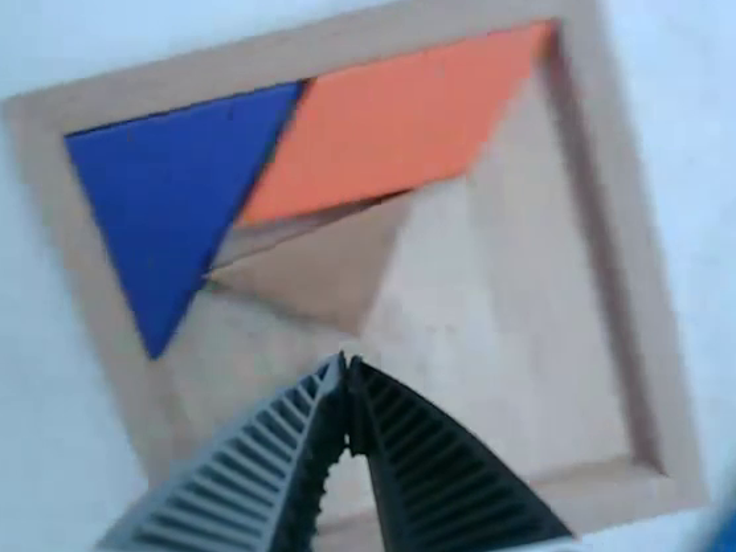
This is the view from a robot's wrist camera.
Input: What distance is the blue triangle seen at (168, 196) from the camera at? (Unit: mm) Leave out the unit.
Output: 132
Input: What distance is the tray seen at (633, 281) from the camera at? (Unit: mm) Leave out the unit.
Output: 143
Input: What distance is pixel (530, 125) from the camera at? (Unit: mm) Leave out the unit.
Output: 134
Input: What distance is pixel (286, 134) from the camera at? (Unit: mm) Leave out the unit.
Output: 130
Input: What distance is pixel (295, 302) from the camera at? (Unit: mm) Leave out the unit.
Output: 139
Input: What distance is pixel (579, 249) from the camera at? (Unit: mm) Leave out the unit.
Output: 141
Input: depth check: pixel (211, 543) vs pixel (74, 375), which is farther
Output: pixel (74, 375)
Input: For this image, determine the depth of pixel (298, 413). (Unit: mm) Leave out the unit.
Output: 109
